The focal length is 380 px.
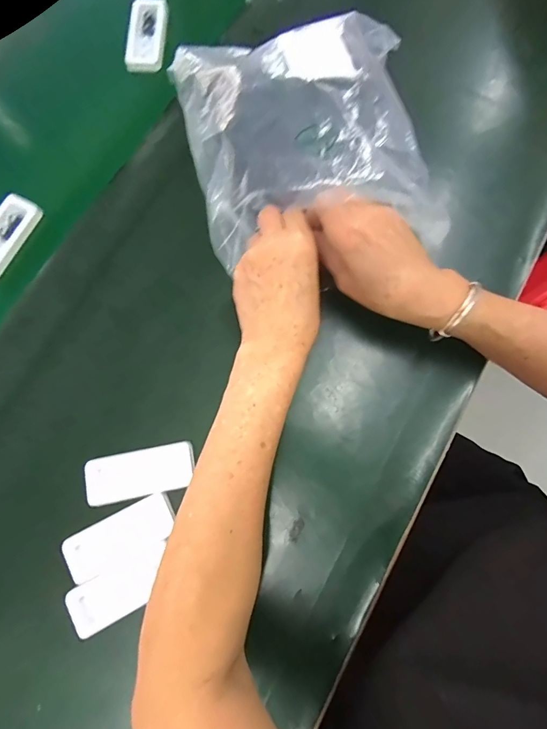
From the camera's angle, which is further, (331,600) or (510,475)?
(510,475)

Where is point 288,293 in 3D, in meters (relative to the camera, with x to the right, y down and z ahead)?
(0.012, -0.052, 0.284)

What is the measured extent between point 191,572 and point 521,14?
0.64 metres

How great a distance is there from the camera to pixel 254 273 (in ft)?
0.97

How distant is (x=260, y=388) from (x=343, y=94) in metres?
0.24

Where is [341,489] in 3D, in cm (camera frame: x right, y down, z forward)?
(5.8, 10.6, 31.9)

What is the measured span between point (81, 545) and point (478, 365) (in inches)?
14.63

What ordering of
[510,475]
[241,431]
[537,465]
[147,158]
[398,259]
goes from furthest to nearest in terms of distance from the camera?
[537,465] > [510,475] > [147,158] > [398,259] > [241,431]

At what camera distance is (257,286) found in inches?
11.53

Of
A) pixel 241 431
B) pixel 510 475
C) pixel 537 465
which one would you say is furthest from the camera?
pixel 537 465

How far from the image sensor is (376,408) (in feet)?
1.10

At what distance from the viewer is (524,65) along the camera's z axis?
16.73 inches

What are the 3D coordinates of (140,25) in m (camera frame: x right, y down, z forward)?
(-0.147, -0.378, 0.447)

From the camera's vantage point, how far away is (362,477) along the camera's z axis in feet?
1.05

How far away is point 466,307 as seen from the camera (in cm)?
28.7

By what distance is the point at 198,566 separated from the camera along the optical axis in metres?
0.22

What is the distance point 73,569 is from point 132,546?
5.3cm

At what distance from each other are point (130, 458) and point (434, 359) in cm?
27.8

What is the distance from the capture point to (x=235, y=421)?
0.26 metres

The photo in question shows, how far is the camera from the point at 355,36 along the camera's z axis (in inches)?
13.42

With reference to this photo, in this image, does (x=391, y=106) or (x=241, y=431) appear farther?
(x=391, y=106)

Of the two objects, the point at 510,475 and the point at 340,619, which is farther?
the point at 510,475

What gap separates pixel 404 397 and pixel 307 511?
0.13 meters
